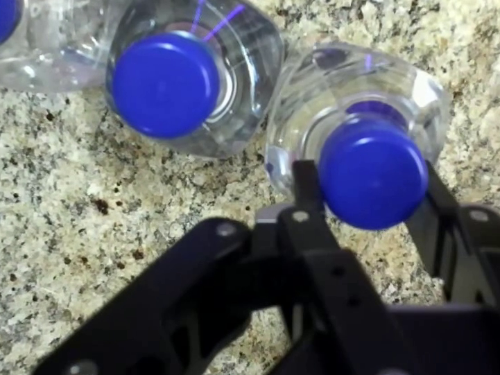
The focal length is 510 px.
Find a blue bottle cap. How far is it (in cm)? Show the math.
Pixel: (372, 166)
Endpoints: (357, 120), (388, 227)
Size in pixels = √((388 - 357)² + (227 - 120)²) = 111 px
Real size ≈ 3.1 cm
Distance from the camera = focal length · real size / size in pixels = 510 · 3.1 / 111 = 14.2 cm
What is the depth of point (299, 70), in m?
0.186
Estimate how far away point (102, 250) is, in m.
0.352
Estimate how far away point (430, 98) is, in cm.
17.6
